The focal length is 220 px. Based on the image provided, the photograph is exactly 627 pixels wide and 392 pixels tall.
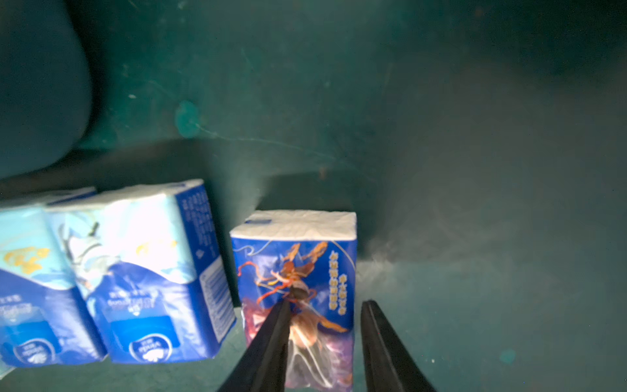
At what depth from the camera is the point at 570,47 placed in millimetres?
90

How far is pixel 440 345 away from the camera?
5.00 inches

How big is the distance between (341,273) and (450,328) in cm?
8.8

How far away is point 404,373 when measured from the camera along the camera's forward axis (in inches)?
2.40

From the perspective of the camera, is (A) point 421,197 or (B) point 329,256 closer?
(B) point 329,256

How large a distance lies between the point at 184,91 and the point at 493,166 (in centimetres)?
14.5

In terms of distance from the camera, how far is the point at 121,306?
93 millimetres

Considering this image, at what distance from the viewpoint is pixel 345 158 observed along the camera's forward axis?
10.3 centimetres

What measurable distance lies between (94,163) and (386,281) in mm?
155

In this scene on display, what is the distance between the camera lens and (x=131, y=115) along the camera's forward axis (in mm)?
100

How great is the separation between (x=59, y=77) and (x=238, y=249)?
0.08 m

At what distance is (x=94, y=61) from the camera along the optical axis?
94 millimetres

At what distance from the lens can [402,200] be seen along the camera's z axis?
0.353 ft

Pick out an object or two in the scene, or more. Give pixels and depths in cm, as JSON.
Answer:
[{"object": "purple-blue packet", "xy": [298, 258], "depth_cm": 8.4}]

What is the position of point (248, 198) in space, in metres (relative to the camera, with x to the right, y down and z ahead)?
(-0.033, 0.002, 0.109)

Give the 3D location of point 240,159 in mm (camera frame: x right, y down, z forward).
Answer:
(-36, -15, 104)

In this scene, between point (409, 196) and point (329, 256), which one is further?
point (409, 196)
